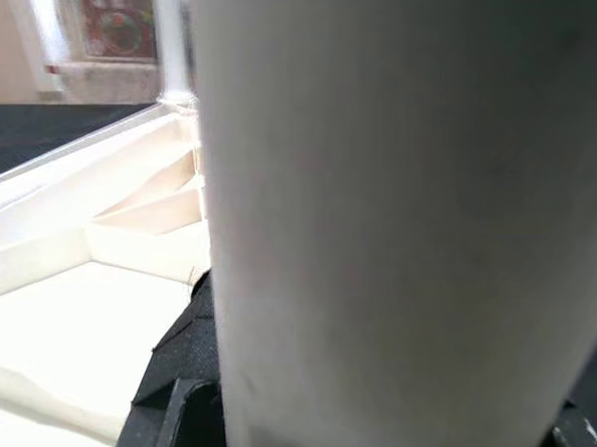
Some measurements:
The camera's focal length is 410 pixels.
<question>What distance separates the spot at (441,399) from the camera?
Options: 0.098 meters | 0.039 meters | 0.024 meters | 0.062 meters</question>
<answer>0.062 meters</answer>
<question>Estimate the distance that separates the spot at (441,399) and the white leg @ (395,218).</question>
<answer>0.030 meters</answer>
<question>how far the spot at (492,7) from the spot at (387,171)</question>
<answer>0.023 meters</answer>
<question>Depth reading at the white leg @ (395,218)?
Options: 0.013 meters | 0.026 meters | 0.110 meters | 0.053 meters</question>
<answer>0.053 meters</answer>
